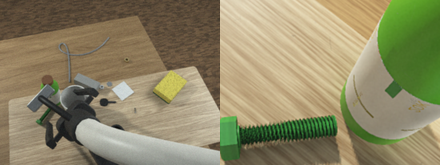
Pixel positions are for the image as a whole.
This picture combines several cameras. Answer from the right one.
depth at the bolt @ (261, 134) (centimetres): 16
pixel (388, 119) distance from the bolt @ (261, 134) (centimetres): 6
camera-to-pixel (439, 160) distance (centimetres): 19
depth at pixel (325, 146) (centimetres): 18
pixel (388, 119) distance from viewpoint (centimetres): 14
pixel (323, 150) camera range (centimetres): 18
